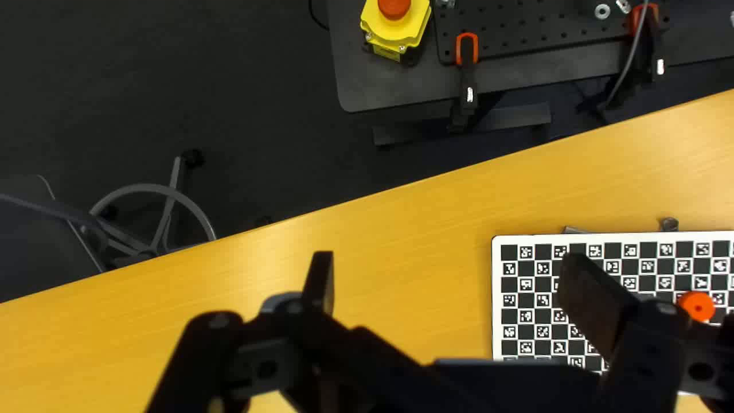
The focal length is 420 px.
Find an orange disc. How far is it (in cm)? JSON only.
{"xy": [696, 306], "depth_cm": 49.1}
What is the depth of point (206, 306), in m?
0.578
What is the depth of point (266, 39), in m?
1.667
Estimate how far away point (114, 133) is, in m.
1.753
